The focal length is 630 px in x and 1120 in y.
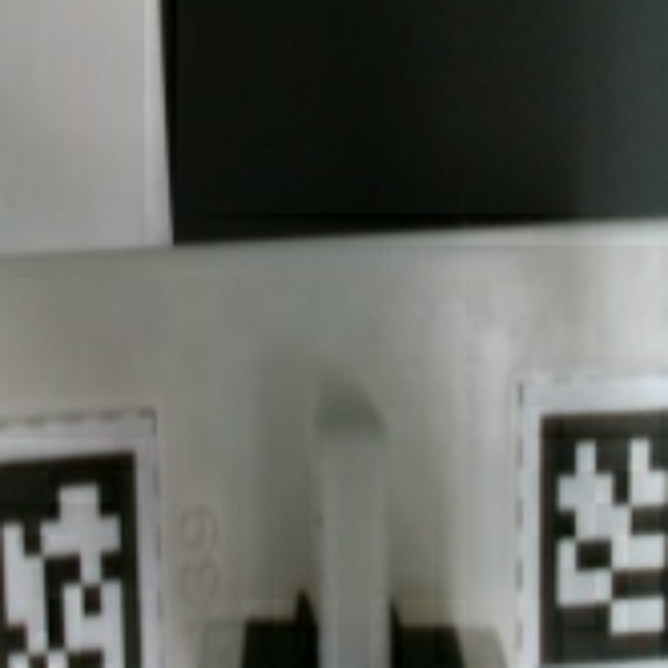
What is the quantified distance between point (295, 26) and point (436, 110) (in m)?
0.030

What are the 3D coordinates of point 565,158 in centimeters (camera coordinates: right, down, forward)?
(4.6, -1.9, 12.7)

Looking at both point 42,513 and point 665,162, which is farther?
point 665,162

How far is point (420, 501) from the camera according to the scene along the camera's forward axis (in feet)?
0.273

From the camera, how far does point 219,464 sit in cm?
8.2

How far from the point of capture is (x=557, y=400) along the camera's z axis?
3.27 inches

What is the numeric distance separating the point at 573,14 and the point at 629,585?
0.217 ft

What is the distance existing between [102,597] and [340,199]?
0.223 feet

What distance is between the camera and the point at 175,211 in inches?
5.24

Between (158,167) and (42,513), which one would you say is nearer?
(42,513)

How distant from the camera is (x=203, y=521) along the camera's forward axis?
0.269 feet

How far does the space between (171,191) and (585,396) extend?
86mm

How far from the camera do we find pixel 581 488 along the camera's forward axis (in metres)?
0.084

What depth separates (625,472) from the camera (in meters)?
0.084

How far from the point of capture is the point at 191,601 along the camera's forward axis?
0.271 feet

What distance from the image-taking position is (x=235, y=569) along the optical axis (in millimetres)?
83

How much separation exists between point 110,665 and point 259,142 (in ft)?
0.224

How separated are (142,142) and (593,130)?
0.090 m

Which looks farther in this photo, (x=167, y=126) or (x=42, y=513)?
(x=167, y=126)

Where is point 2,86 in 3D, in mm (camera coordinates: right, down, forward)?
(-70, -29, 132)

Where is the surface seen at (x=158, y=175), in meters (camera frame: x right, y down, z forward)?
(-0.037, -0.019, 0.132)
